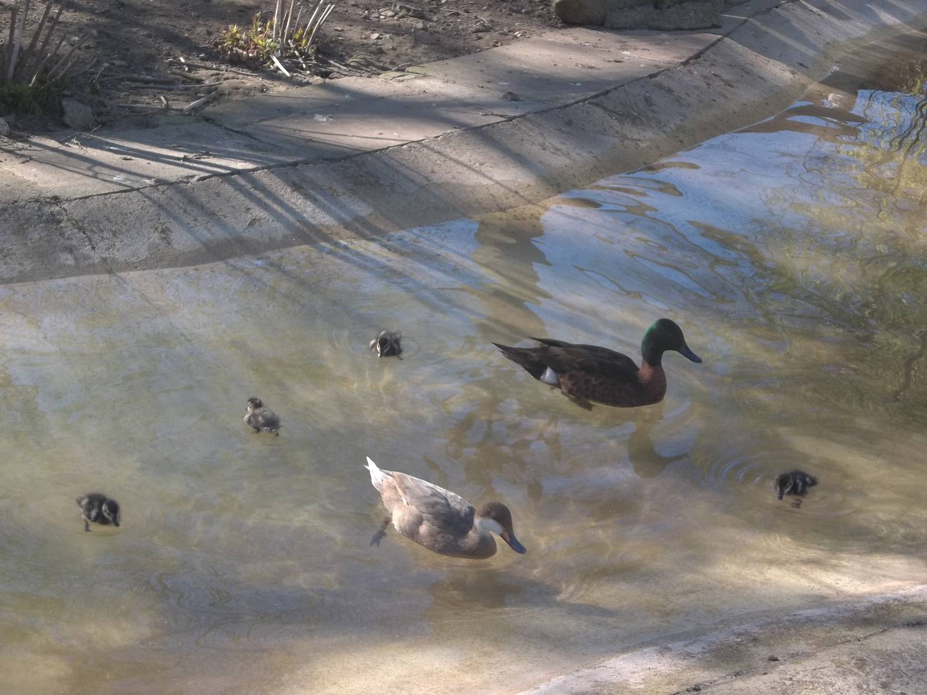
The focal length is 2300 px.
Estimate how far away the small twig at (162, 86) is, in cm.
517.3
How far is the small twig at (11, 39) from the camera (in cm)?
511.7
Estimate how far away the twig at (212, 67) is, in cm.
531.9
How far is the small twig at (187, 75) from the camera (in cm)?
525.4
